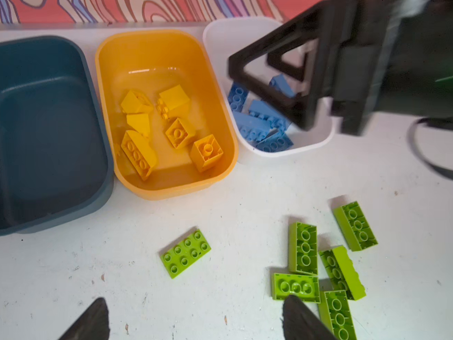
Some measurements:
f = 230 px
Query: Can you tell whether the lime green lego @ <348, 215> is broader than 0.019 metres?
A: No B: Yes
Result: B
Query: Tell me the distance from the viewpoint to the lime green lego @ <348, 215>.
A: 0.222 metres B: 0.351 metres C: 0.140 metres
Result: B
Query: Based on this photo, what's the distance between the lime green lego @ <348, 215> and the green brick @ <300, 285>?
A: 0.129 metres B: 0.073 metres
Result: A
